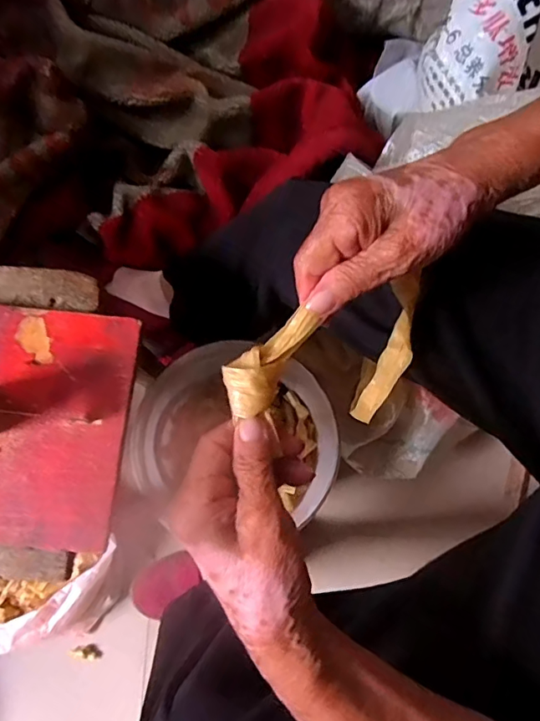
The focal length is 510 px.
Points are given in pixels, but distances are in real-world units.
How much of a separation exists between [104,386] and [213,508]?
0.524ft

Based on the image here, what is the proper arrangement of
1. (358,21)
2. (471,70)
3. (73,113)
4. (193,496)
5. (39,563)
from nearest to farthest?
(193,496)
(39,563)
(471,70)
(73,113)
(358,21)

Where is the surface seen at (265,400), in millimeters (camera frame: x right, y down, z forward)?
(-3, 22, 279)

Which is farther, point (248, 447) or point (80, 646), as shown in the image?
point (80, 646)

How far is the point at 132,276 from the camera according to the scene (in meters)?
0.730

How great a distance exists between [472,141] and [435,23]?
73.6 cm

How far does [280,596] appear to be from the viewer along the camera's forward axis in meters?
0.245

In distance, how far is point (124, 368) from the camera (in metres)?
0.375

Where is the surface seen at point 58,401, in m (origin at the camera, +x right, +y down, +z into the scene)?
(-0.153, 0.029, 0.369)

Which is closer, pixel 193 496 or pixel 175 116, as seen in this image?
pixel 193 496

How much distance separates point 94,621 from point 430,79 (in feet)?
2.793

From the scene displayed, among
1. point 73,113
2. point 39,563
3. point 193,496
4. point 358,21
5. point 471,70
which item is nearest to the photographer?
point 193,496

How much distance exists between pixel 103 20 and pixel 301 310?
77.8 cm

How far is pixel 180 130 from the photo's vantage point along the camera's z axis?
77.9cm

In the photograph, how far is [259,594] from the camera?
244 mm

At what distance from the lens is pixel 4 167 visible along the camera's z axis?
69.2 cm

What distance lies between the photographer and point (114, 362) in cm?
37.5

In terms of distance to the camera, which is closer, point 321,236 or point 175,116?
point 321,236

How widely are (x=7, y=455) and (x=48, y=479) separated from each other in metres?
0.035

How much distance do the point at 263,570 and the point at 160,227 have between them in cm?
57.7

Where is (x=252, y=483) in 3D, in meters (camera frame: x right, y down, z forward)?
(-0.009, 0.063, 0.260)

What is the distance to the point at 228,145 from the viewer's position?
76.2 cm

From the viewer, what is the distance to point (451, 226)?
0.264 meters
